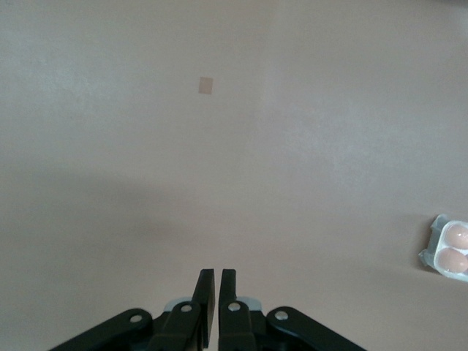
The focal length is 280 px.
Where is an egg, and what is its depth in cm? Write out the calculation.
Position in the image: (457, 233)
Endpoints: (456, 224), (456, 247)
Apparent span = 247 - 224 = 23 px
Real span ≈ 3.9 cm
Depth = focal length · real span / apparent span = 280 · 3.9 / 23 = 47.5 cm
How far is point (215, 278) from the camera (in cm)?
54.0
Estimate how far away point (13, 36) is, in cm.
49.8
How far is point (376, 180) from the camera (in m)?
0.528
